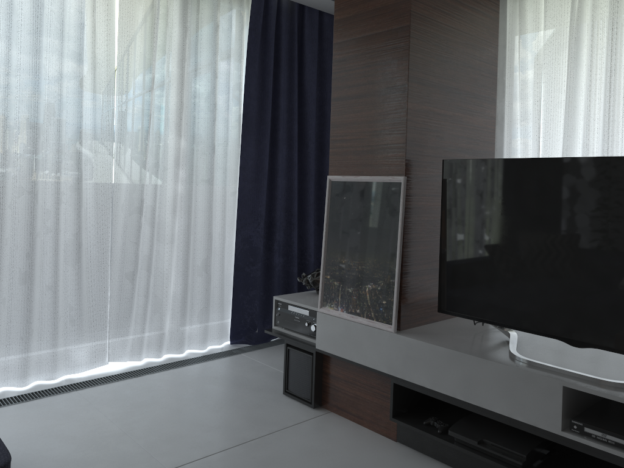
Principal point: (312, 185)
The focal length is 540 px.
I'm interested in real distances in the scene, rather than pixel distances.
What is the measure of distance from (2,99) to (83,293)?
115cm

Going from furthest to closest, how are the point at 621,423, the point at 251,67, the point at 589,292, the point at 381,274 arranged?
1. the point at 251,67
2. the point at 381,274
3. the point at 589,292
4. the point at 621,423

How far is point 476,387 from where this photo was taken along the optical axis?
209cm

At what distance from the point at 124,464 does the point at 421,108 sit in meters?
1.99

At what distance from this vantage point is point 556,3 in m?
3.46

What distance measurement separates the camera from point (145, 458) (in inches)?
87.6

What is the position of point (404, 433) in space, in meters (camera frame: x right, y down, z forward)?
(0.42, 1.11, 2.41)

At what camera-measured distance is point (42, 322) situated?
301cm

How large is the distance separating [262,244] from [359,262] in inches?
58.6

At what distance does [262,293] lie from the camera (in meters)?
4.07

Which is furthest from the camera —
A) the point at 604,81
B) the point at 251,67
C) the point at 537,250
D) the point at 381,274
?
the point at 251,67

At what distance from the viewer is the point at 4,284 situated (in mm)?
2870

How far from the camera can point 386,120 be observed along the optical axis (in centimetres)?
253

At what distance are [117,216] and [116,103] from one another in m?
0.68

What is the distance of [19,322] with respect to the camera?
9.54 feet

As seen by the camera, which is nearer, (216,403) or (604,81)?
(216,403)

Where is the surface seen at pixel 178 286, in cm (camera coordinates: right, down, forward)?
(-89, 67, 356)

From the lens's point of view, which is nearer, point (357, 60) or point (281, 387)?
point (357, 60)

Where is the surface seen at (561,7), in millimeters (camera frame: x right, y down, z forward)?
(1595, -1140, 3440)

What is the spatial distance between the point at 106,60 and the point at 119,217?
0.94 m

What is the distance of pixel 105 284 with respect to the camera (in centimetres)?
322

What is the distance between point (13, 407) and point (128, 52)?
205 cm
